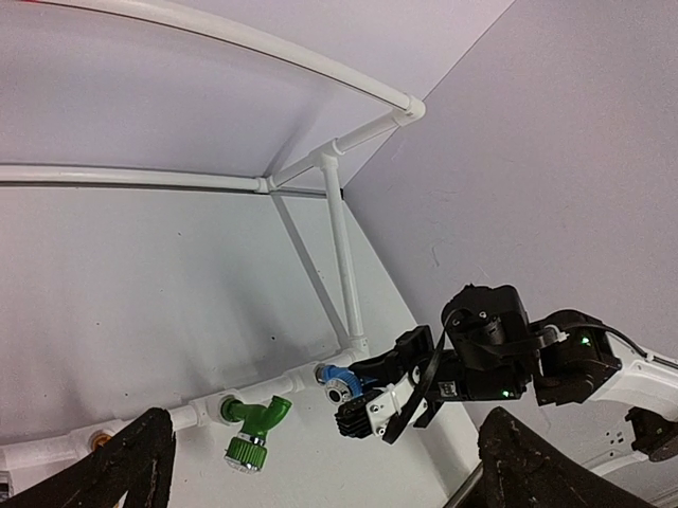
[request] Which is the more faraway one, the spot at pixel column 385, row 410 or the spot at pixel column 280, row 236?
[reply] the spot at pixel column 280, row 236
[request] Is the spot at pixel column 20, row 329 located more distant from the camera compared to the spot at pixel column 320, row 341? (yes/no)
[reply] no
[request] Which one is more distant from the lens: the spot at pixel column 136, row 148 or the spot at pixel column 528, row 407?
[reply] the spot at pixel column 528, row 407
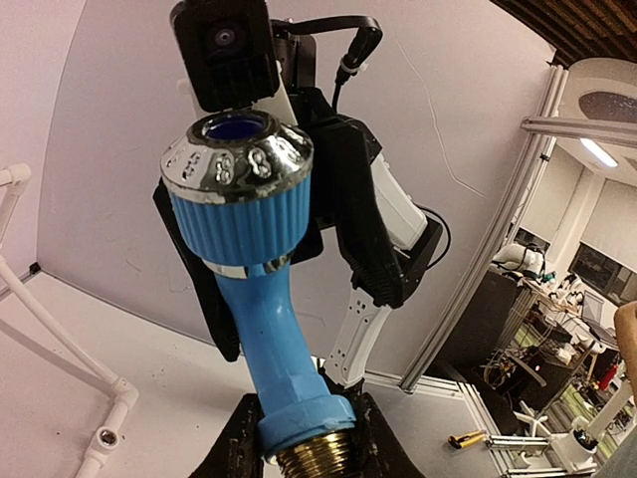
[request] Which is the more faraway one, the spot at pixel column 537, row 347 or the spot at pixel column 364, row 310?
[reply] the spot at pixel column 537, row 347
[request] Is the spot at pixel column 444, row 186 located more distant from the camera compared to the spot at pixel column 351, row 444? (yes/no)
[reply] yes
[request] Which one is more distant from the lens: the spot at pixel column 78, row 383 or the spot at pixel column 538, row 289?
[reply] the spot at pixel column 538, row 289
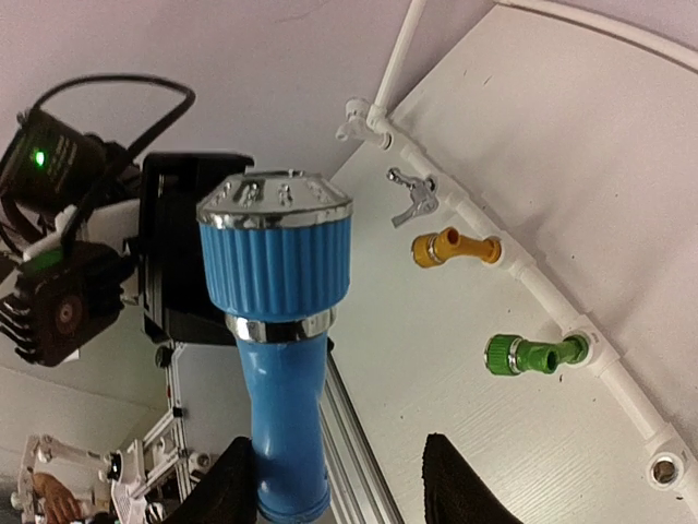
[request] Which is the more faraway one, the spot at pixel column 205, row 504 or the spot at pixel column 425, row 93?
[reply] the spot at pixel column 425, row 93
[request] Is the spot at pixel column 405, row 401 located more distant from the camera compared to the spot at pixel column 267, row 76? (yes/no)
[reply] no
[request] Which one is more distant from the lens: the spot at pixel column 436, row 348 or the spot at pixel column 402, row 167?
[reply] the spot at pixel column 402, row 167
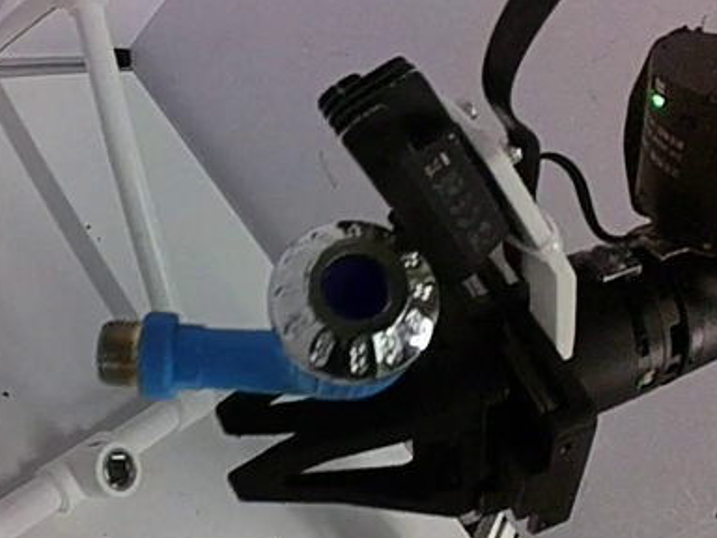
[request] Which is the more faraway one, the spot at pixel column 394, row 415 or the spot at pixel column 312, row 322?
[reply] the spot at pixel column 394, row 415
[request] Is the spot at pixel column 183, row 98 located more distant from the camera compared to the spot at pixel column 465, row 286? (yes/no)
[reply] yes
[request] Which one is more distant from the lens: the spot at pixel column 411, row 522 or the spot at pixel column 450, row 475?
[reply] the spot at pixel column 411, row 522
